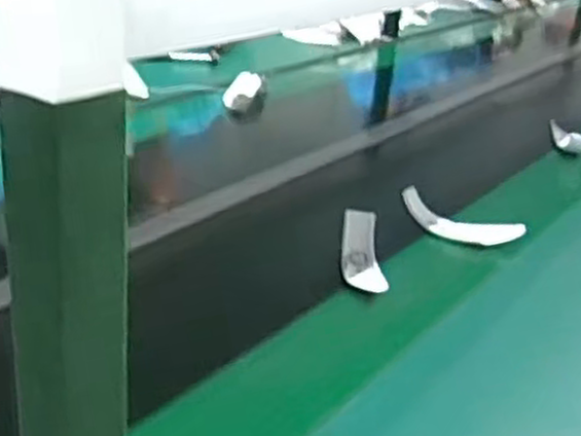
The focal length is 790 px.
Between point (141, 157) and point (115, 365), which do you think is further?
point (141, 157)

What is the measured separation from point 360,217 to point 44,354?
2.668ft

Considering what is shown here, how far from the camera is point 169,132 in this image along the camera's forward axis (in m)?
2.587

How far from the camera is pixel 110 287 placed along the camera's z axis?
388 millimetres

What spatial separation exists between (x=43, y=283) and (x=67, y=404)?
0.248 ft

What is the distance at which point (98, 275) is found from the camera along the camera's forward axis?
380 mm

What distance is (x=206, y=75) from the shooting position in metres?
2.088

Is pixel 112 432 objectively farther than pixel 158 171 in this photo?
No

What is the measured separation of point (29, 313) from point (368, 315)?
27.45 inches

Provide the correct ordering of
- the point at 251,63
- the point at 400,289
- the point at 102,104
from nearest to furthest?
the point at 102,104
the point at 400,289
the point at 251,63

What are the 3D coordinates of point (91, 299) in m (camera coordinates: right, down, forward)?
(-0.098, 0.040, 0.384)

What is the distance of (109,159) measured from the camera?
0.357m

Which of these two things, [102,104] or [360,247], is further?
[360,247]

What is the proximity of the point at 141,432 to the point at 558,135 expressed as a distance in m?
1.231

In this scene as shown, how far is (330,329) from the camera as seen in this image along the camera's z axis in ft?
3.247

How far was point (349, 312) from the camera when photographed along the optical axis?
1.030 m

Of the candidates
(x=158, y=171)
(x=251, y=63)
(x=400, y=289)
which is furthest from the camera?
(x=158, y=171)

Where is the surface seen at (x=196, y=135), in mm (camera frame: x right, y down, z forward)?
(-305, -269, 2556)

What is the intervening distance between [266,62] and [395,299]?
143.0 centimetres

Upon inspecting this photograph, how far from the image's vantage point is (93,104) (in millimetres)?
339

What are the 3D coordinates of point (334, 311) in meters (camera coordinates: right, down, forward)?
(0.057, 0.119, 1.015)

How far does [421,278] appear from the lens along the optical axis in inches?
44.56

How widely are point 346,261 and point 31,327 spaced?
0.774 metres
